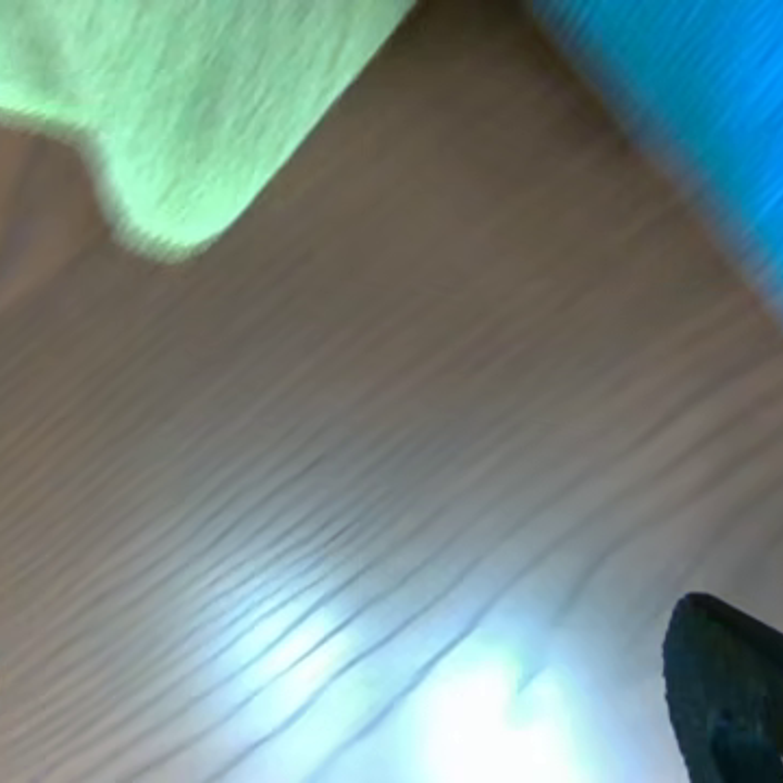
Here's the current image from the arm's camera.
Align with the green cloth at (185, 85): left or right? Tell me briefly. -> Relative to my fingers, the green cloth at (185, 85) is on my left.
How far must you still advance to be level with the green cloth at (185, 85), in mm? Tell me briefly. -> The along-axis distance from the fingertips to the green cloth at (185, 85) works out to 98mm.
